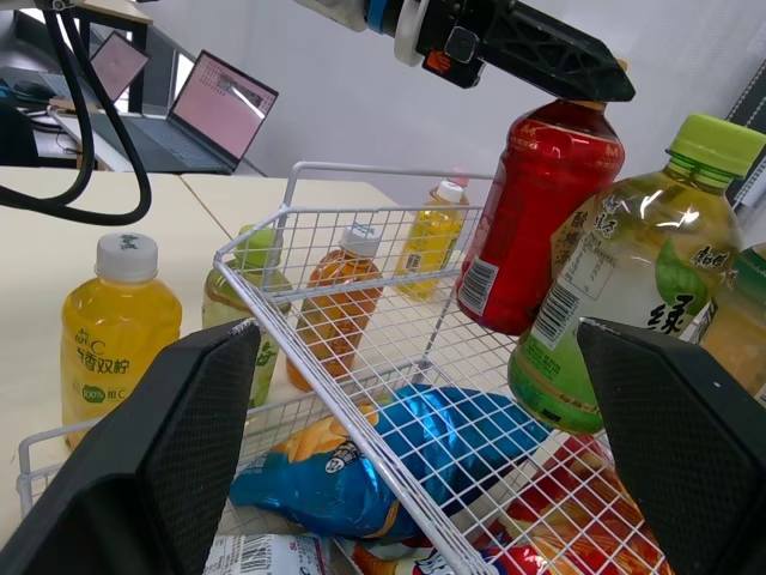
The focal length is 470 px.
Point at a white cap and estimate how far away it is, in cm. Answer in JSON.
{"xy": [126, 256], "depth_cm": 24.5}
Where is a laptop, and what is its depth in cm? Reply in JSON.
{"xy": [180, 138], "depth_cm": 114.4}
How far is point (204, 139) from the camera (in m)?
1.147
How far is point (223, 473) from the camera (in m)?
0.078
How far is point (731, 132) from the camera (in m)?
0.170
